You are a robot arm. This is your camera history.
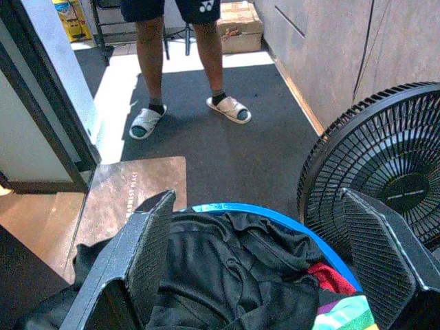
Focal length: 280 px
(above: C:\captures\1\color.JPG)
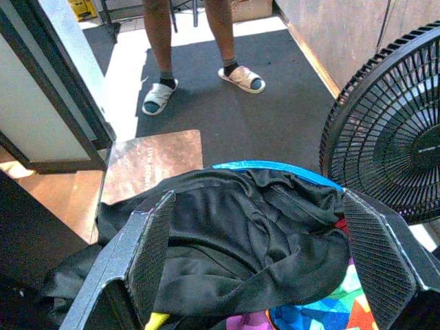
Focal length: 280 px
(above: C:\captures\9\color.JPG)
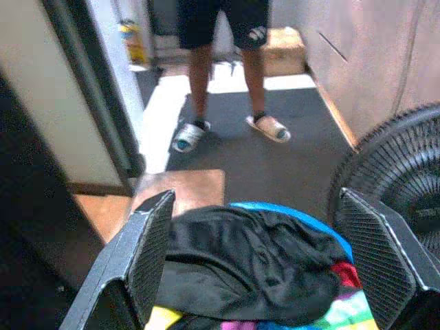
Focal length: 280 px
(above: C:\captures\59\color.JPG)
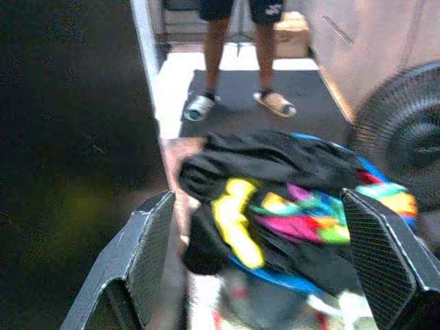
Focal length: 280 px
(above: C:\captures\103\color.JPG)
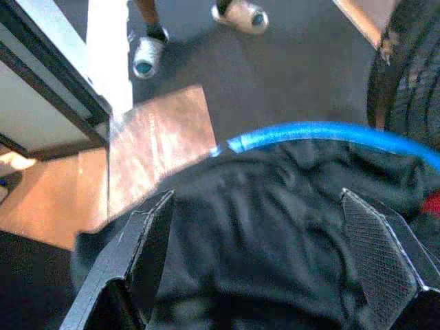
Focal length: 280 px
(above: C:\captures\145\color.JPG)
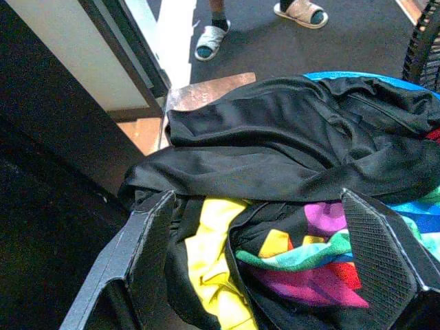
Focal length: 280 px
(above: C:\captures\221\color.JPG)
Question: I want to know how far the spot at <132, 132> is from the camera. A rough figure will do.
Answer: The estimated depth of the spot at <132, 132> from the camera is 1.10 m.

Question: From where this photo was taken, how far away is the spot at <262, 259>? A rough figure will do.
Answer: Measured from the camera, the spot at <262, 259> is 0.19 m away.

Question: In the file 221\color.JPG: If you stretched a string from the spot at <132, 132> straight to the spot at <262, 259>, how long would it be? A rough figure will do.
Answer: A string stretched from the spot at <132, 132> to the spot at <262, 259> would measure 1.01 m.

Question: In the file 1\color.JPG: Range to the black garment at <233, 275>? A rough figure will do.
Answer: The estimated depth of the black garment at <233, 275> from the camera is 0.29 m.

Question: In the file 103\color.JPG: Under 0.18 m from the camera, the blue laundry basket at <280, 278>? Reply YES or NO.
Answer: NO

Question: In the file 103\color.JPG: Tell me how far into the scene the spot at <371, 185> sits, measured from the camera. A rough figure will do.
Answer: From the lens, the spot at <371, 185> is about 0.46 m away.

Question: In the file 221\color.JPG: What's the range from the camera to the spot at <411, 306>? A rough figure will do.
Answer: Seen from the camera, the spot at <411, 306> lies at a depth of 0.07 m.

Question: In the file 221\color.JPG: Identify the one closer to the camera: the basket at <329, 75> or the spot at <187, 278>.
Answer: Looking at the basket at <329, 75> and the spot at <187, 278>, what sits nearer the lens is the spot at <187, 278>.

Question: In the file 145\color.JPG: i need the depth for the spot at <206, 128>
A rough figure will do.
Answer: The camera sees the spot at <206, 128> at a depth of 0.94 m.

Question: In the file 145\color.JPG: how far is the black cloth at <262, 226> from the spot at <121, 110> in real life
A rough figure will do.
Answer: Between the spot at <121, 110> and the black cloth at <262, 226>, the distance is 1.01 m.

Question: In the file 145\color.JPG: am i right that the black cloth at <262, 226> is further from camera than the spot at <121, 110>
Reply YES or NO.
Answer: NO

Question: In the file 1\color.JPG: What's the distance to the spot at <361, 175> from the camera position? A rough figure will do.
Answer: The estimated depth of the spot at <361, 175> from the camera is 0.44 m.

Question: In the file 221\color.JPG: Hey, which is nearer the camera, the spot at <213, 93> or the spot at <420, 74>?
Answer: When the spot at <213, 93> and the spot at <420, 74> are compared by distance to the camera, the closer is the spot at <420, 74>.

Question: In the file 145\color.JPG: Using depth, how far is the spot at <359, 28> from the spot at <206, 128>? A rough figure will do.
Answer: The direct distance between the spot at <359, 28> and the spot at <206, 128> works out to 0.66 m.

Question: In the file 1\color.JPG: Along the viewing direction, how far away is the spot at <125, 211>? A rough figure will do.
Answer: From the look of it, the spot at <125, 211> is 1.01 m from the camera.

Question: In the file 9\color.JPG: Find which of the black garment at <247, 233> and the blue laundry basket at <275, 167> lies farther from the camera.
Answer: Out of the black garment at <247, 233> and the blue laundry basket at <275, 167>, the one further from the camera is the blue laundry basket.

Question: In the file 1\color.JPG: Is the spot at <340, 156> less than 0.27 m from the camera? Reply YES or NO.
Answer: NO

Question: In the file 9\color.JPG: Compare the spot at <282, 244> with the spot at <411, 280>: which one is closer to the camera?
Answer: In the depth comparison of the spot at <282, 244> and the spot at <411, 280>, the closer one is the spot at <411, 280>.

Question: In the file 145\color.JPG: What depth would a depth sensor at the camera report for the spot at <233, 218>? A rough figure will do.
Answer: The camera sees the spot at <233, 218> at a depth of 0.18 m.

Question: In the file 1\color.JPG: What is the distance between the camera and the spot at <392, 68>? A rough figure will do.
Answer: The distance between the camera and the spot at <392, 68> comes out to 0.77 m.

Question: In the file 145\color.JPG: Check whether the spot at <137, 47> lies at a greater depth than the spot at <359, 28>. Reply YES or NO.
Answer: YES

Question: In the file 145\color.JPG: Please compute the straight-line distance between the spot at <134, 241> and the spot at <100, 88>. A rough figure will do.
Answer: The segment joining the spot at <134, 241> and the spot at <100, 88> has a length of 1.10 m.

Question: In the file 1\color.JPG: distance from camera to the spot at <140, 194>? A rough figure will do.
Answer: The spot at <140, 194> lies at roughly 1.06 m from the camera.

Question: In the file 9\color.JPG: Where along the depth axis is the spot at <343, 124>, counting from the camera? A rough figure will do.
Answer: Looking through the camera, the spot at <343, 124> is about 0.38 m away.

